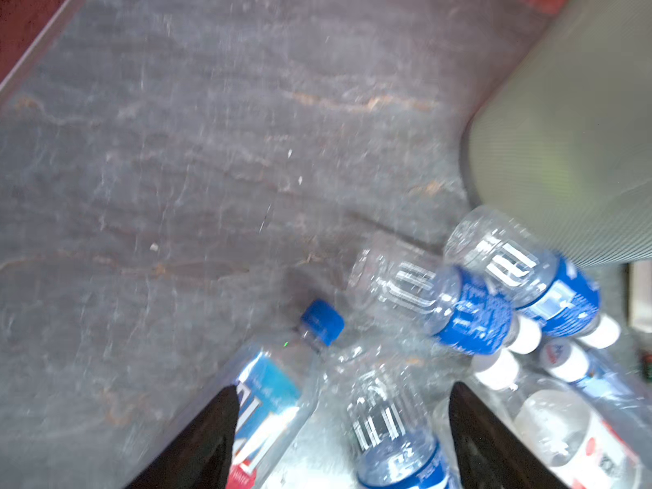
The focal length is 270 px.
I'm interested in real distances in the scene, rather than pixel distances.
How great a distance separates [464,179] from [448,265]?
131mm

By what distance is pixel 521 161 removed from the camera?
228mm

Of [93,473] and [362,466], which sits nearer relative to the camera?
[362,466]

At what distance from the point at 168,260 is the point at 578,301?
13.47 inches

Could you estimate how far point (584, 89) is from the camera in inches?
6.78

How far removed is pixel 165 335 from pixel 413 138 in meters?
0.30

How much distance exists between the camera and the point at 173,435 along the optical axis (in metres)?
0.21

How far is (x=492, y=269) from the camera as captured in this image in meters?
0.22

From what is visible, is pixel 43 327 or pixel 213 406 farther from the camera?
pixel 43 327

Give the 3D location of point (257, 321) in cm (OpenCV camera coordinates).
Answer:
(-5.7, 6.1, 23.6)

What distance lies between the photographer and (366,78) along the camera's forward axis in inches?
12.40

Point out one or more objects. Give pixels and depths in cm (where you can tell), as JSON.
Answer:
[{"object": "blue-capped bottle", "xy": [268, 389], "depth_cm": 17.7}, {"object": "clear blue-labelled bottle", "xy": [382, 427]}]

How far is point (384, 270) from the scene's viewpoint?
19.8cm

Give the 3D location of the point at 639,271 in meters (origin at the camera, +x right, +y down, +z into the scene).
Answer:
(0.379, 0.030, 0.307)

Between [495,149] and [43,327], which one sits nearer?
[43,327]

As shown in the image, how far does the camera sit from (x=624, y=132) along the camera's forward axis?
0.514 feet

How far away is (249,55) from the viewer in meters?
0.30

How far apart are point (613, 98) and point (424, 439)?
0.24 metres
